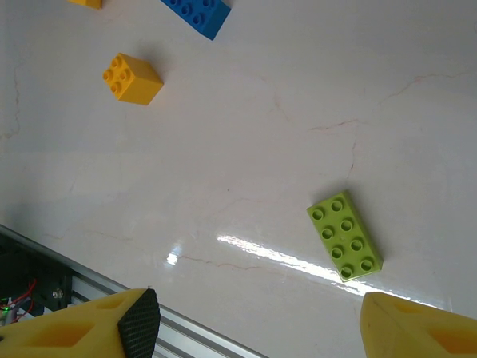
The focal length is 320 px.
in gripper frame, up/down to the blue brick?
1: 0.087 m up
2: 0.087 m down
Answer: 1
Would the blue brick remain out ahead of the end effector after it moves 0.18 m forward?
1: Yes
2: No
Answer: 1
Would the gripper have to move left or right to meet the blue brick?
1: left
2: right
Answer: 1
